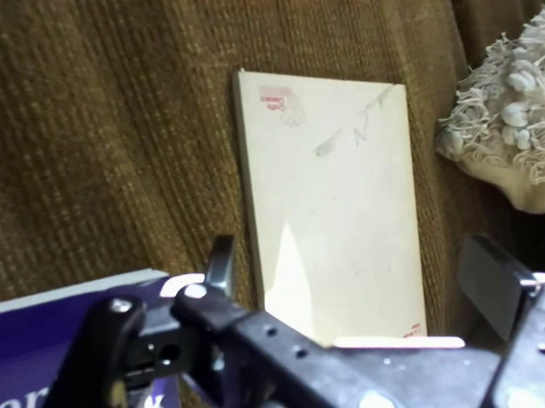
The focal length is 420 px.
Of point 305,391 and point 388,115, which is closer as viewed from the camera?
point 305,391

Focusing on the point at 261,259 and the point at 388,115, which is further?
the point at 388,115

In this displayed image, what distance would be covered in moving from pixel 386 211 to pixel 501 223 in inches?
6.80

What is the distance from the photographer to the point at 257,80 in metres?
0.194

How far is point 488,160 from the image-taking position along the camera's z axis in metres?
0.290

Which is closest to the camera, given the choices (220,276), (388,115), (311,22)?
(220,276)

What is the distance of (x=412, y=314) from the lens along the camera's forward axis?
0.865 feet

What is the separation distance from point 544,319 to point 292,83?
0.499ft

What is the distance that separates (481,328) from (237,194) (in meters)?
0.252

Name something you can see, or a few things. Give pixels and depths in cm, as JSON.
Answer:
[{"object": "bench", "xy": [71, 158], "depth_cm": 14.5}, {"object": "white book", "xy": [336, 204], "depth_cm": 22.5}]

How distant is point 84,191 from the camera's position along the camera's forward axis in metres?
0.147

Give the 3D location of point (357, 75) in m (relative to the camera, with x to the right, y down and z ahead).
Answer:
(0.049, -0.075, 0.243)

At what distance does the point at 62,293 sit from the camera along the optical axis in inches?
5.47

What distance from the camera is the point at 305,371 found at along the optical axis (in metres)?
0.078

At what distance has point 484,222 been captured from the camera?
13.53 inches

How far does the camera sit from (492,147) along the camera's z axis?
287 mm

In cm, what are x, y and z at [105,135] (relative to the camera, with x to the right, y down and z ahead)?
(-6.1, -2.5, 15.2)

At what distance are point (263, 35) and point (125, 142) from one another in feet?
0.287
